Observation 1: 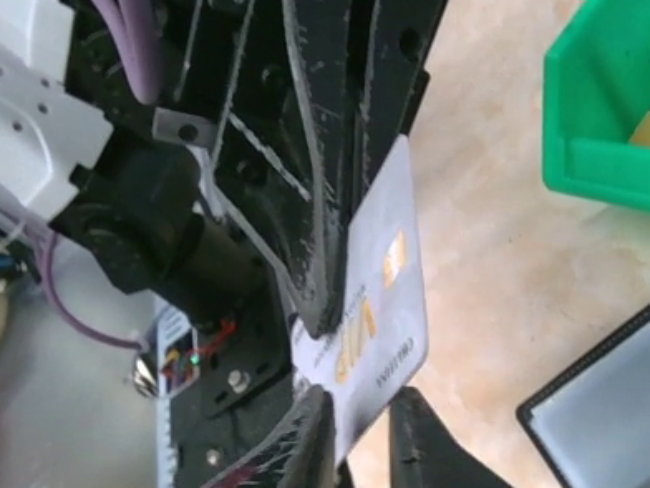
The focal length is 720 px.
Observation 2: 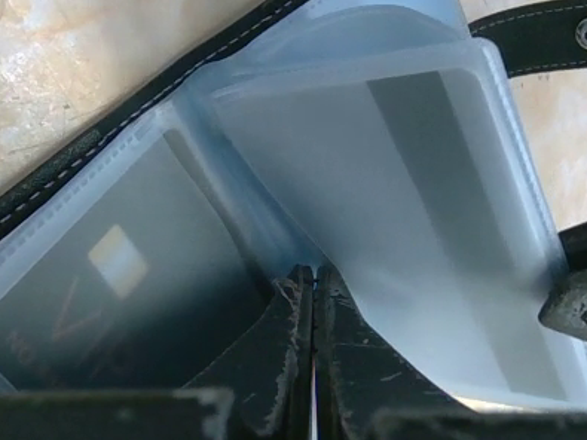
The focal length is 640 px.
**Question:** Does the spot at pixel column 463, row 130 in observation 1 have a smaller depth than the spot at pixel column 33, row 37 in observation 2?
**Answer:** no

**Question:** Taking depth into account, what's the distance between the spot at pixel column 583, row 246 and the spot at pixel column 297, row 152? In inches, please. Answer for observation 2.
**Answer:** 2.1 inches

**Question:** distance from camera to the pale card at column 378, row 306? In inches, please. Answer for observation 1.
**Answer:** 5.7 inches

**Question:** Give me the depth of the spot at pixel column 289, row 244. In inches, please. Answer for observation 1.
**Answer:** 7.8 inches

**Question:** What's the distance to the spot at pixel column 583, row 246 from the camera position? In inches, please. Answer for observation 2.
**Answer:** 4.5 inches

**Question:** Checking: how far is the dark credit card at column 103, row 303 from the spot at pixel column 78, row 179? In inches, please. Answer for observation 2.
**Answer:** 0.8 inches

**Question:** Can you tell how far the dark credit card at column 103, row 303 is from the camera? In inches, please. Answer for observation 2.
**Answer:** 4.3 inches

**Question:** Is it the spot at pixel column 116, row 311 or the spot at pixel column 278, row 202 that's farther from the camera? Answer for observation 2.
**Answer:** the spot at pixel column 278, row 202

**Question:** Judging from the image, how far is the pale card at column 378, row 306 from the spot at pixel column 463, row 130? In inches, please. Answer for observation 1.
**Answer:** 14.2 inches

